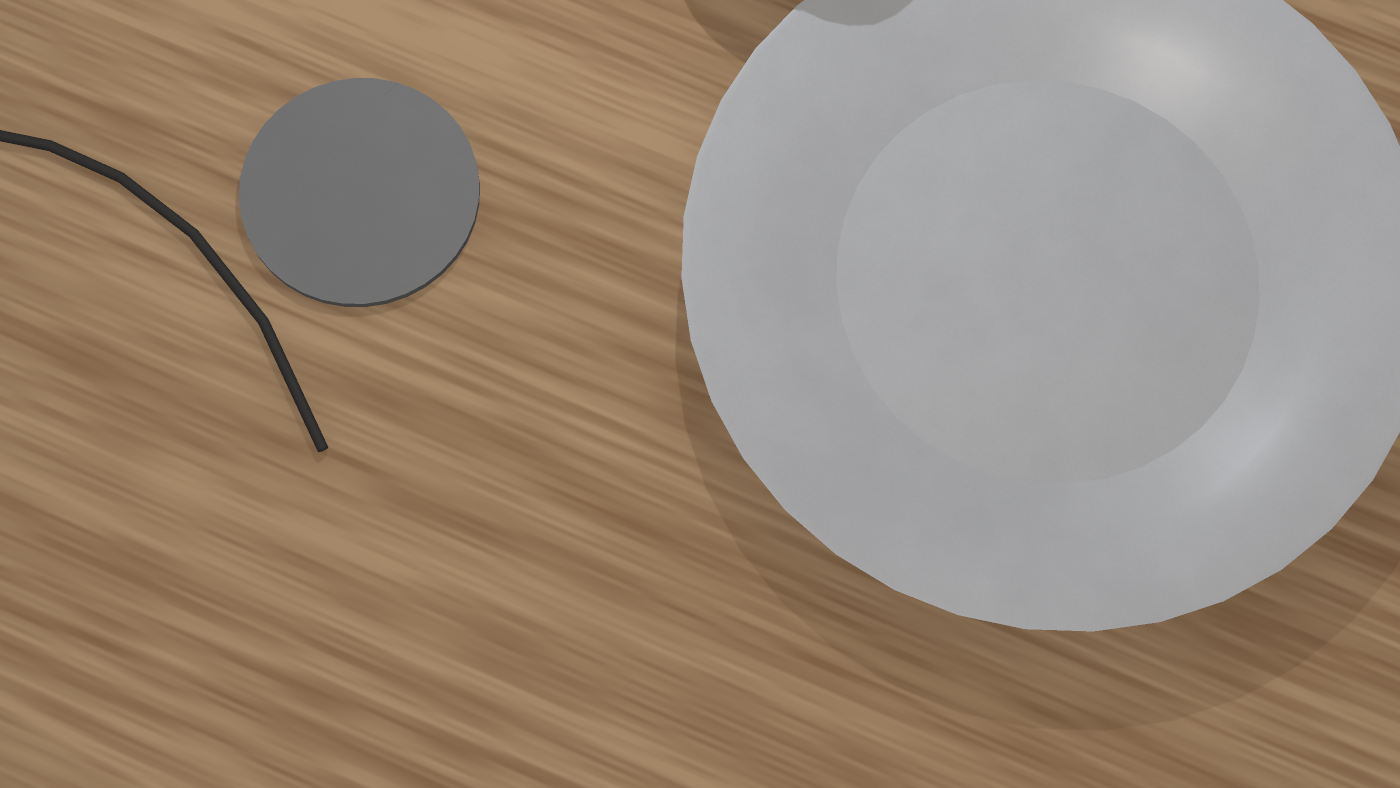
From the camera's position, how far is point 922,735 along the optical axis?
832mm

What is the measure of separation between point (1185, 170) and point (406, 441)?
0.30m

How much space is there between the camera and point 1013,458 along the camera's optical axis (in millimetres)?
854

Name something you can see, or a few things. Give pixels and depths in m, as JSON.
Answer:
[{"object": "coaster", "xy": [359, 192], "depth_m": 0.878}]

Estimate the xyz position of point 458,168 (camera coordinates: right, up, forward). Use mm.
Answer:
(-89, 83, 881)

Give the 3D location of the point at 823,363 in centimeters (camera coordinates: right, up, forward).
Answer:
(4.4, 1.1, 85.9)

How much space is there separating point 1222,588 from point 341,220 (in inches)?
13.41

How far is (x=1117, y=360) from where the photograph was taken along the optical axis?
865 mm

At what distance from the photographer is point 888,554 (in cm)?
82.7

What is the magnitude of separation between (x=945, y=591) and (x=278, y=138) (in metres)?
0.30

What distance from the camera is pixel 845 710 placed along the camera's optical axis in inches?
32.84

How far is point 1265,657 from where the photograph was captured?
841 mm

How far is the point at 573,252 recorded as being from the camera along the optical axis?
877 mm

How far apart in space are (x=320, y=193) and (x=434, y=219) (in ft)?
0.14

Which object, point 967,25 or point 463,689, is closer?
point 463,689

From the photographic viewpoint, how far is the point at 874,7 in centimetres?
88.4

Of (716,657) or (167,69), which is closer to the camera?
(716,657)
